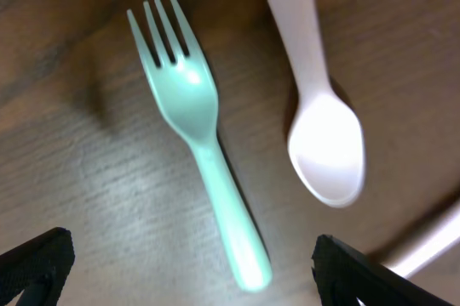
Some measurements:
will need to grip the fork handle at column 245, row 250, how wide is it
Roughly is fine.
16 mm
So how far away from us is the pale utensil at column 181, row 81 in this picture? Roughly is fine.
117 mm
